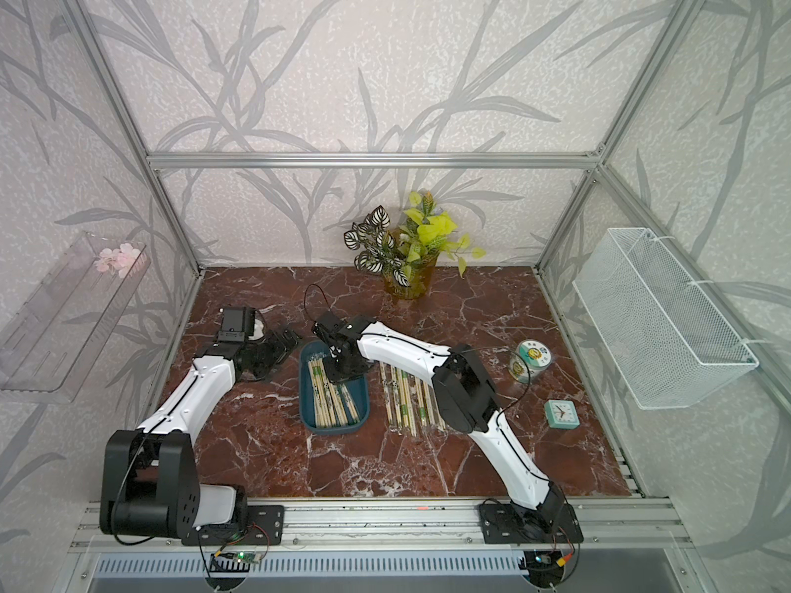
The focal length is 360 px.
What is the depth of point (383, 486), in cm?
80.3
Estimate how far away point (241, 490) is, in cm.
68.1
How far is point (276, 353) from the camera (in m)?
0.781
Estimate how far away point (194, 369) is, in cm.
57.4
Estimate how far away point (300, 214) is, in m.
1.119
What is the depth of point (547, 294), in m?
1.205
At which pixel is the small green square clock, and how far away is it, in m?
(559, 414), 0.882 m
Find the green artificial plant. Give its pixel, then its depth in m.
(423, 233), 0.979 m
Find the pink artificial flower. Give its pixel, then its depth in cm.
(119, 261), 77.7 cm
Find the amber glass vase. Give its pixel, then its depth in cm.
(418, 275), 118.4 cm
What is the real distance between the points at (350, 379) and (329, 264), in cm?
49.8
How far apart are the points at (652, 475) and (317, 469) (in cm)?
76.4
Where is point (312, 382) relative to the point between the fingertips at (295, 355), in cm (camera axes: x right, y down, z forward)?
3.4, 8.1, 6.8
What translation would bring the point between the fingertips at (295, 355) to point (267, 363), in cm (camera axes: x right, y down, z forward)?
-4.1, 0.0, -11.1
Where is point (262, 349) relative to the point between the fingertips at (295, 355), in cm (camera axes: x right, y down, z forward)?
-5.0, -3.1, -12.0
